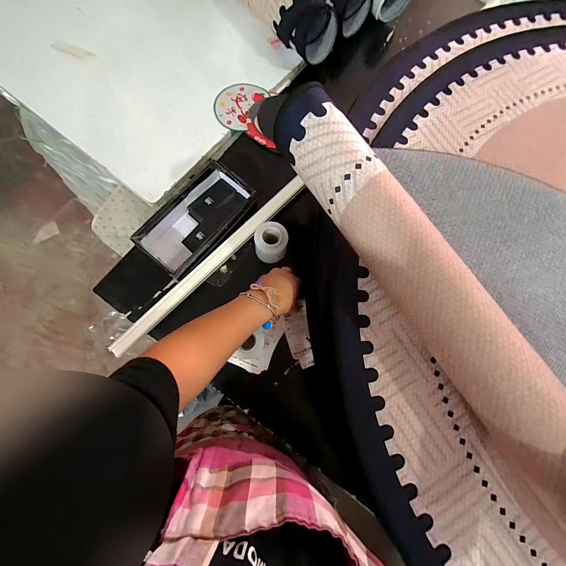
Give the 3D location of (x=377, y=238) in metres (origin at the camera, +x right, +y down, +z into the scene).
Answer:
(0.114, -0.054, 0.317)

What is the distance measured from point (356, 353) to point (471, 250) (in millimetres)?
239

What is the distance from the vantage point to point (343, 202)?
334 millimetres

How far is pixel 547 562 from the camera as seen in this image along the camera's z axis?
0.316 meters

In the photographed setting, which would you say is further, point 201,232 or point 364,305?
point 201,232

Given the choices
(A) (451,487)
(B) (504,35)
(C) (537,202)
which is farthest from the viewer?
(B) (504,35)

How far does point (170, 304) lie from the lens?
0.462 meters

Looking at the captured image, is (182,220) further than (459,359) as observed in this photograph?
Yes

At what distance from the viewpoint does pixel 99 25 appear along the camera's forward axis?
649 mm

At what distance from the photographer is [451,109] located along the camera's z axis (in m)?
0.466

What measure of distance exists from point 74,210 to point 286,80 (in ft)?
4.249

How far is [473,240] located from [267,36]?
2.229 ft

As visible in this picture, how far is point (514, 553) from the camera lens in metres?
0.316

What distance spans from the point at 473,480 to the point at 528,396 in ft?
0.480

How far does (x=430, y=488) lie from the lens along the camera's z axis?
1.085 ft

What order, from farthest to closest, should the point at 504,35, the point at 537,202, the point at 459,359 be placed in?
the point at 504,35 → the point at 537,202 → the point at 459,359

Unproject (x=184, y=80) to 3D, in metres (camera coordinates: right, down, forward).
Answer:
(-0.233, -0.479, 0.625)

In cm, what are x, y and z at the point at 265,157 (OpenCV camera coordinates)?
(-3.8, -27.3, 57.9)

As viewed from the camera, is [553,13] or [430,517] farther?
[553,13]

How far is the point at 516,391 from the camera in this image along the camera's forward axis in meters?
0.273

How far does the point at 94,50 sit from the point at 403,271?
2.802 feet

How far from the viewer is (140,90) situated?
615mm

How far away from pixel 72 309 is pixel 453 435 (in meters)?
1.481
